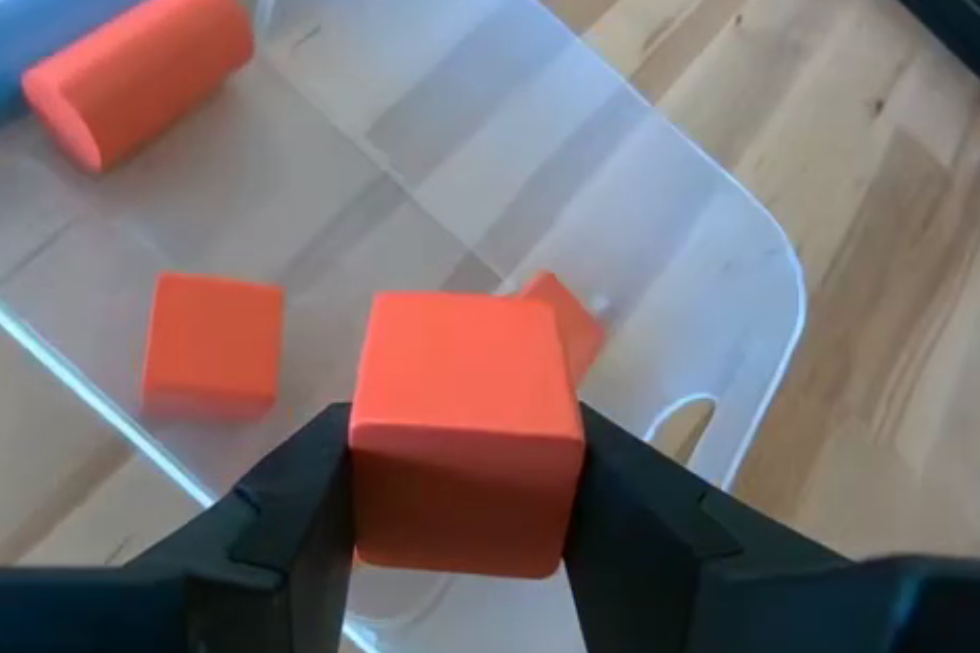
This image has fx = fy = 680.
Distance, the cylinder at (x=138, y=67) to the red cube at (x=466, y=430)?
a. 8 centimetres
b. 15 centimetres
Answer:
b. 15 centimetres
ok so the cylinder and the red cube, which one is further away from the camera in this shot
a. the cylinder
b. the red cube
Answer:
a. the cylinder
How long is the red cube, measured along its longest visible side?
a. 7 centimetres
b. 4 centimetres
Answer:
b. 4 centimetres
